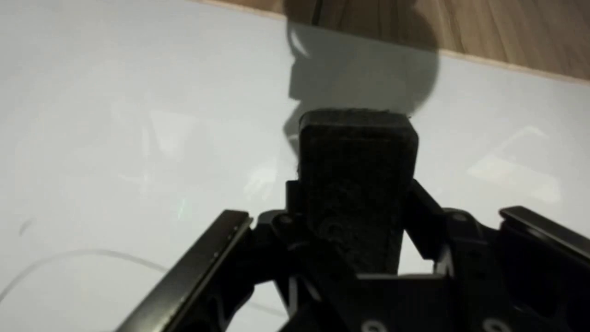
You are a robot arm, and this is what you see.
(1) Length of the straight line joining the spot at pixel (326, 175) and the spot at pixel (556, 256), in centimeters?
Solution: 8.6
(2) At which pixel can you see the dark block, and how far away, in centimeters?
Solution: (357, 157), 15.2 cm
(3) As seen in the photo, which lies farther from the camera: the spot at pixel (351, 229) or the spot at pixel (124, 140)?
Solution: spot at pixel (124, 140)
